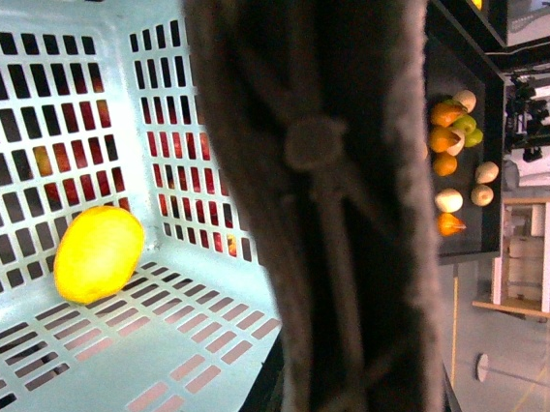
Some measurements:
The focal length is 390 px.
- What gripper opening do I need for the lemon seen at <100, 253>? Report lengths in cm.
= 5.8
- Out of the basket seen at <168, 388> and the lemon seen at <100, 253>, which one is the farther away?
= lemon
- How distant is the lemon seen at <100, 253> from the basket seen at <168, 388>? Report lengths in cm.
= 11.8
